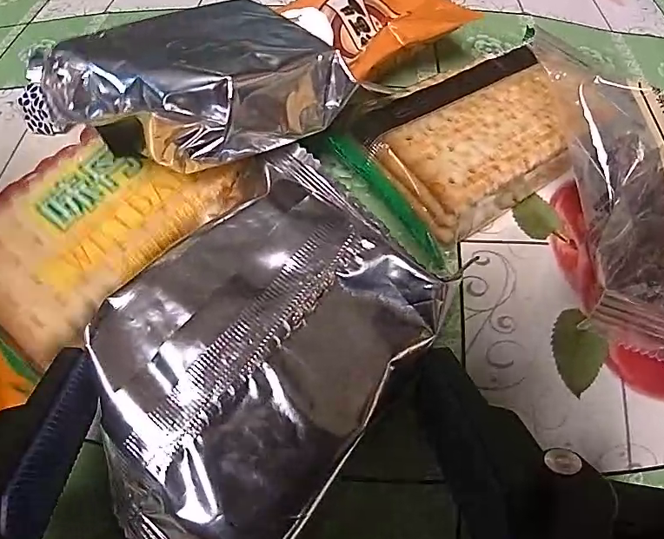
1. the camera and point (636, 306) more than 200 mm apart? Write 1 for yes and 0 for no.
0
2. Between point (302, 260) and point (149, 280), what's the distance (mm)? Number only.
32
3. Looking at this photo, what's the depth of point (302, 260) (mm)? Number only.
110
4. Is point (149, 280) more distant from the camera than 200 mm? Write 1 for yes and 0 for no.
0
5. How far does point (611, 155) lie from the point of view of this shot (mm)? Number only.
127
